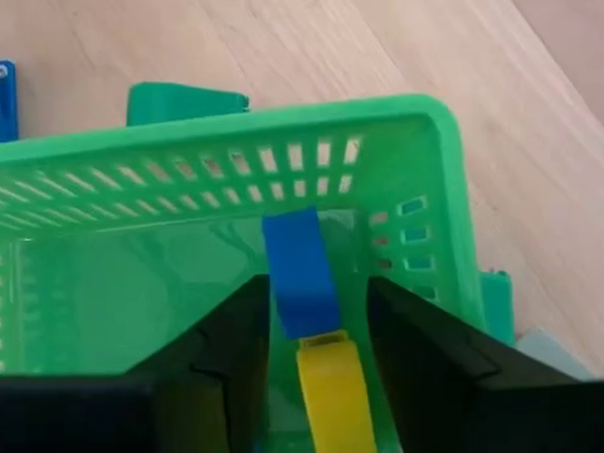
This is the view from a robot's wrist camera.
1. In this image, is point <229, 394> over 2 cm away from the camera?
Yes
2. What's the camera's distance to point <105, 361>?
13.5 cm
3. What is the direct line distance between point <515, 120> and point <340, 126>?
8.5 cm
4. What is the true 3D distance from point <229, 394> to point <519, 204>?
11.8 cm
